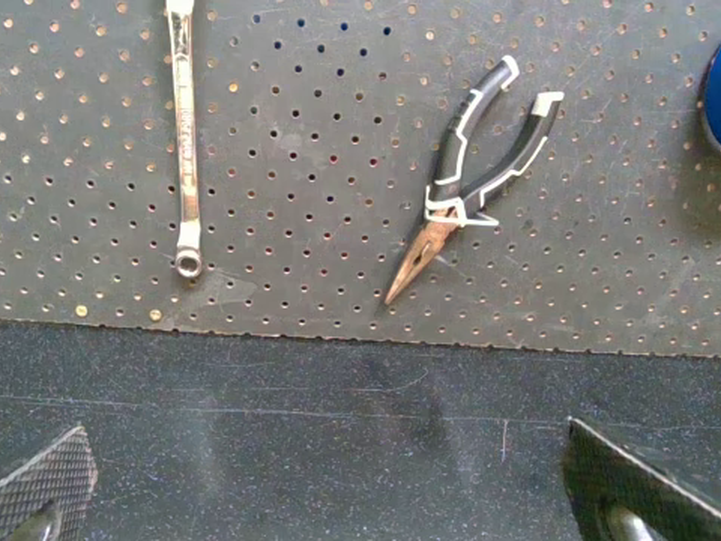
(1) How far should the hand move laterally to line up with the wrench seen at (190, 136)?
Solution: Roughly 93 mm left for the wrench seen at (190, 136).
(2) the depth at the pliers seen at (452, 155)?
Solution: The camera is 308 mm from the pliers seen at (452, 155).
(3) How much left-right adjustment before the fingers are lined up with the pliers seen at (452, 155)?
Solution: It's 71 mm right.
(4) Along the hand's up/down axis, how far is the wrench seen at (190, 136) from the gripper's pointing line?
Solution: Approximately 15 mm up.
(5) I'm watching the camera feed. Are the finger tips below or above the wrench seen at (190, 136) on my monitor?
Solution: In the image, the finger tips are below the wrench seen at (190, 136).
